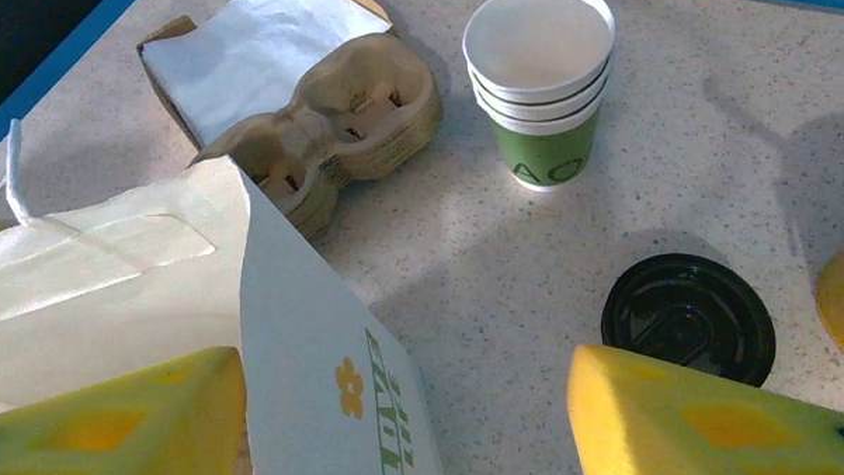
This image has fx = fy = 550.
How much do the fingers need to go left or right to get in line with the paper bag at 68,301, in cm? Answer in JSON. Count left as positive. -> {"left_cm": 14.1}
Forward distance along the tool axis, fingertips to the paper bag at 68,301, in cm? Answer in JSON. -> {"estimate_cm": 11.4}
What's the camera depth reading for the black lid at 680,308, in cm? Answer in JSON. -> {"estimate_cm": 33.5}
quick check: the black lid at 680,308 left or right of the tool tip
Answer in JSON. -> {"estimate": "right"}
